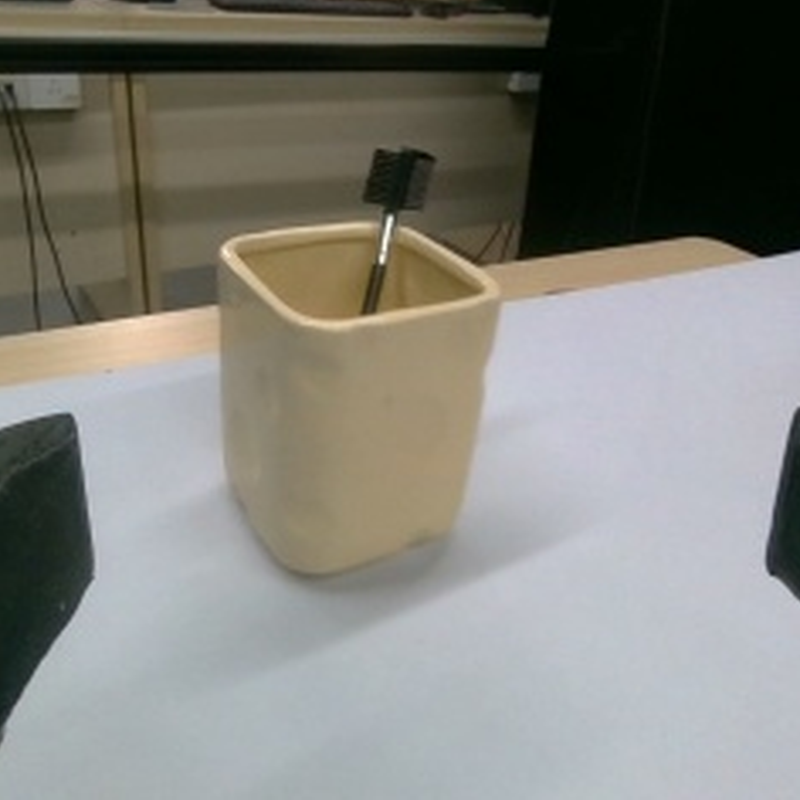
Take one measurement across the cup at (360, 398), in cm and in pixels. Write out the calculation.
Physical span ~ 13.0 cm
Endpoints: (355, 224), (365, 560)
Span in pixels = sqrt((365 - 355)**2 + (560 - 224)**2) = 336 px
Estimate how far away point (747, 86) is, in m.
1.211
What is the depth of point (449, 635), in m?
0.259
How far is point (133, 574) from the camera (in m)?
0.272
